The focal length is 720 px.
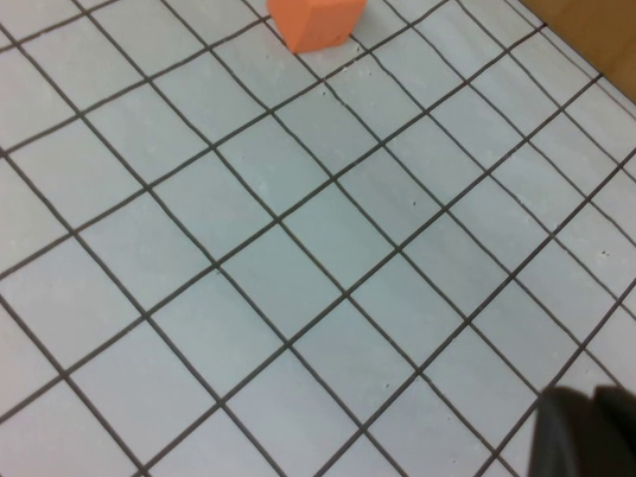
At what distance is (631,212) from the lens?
16.56 inches

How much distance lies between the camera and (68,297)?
11.58 inches

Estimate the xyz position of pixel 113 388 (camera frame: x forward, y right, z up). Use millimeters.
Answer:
(283, -81, -59)

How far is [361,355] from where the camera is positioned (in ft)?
1.067

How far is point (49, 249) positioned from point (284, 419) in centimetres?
12.1

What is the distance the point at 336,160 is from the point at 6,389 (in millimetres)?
189

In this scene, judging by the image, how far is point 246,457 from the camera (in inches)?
11.33

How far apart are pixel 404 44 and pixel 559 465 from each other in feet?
1.165

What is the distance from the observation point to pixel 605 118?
45.2cm

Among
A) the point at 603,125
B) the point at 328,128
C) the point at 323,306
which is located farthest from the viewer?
the point at 603,125

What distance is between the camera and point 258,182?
0.350 m

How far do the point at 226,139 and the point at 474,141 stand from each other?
14.3 cm

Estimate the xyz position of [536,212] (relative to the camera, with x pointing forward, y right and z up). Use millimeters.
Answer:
(398, 119, 14)

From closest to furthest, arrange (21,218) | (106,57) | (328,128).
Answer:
(21,218) < (106,57) < (328,128)

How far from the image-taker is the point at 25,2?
353 millimetres

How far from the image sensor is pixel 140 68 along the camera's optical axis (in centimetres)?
35.8

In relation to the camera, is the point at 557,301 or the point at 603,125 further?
the point at 603,125

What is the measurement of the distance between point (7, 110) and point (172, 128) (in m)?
0.073

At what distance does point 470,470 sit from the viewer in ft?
1.039

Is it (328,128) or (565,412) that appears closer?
(565,412)

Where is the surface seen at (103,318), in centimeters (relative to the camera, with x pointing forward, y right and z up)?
(29.5, -8.8, -3.3)

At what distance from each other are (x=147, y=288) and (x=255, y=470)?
88 mm

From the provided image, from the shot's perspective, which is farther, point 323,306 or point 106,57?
point 106,57
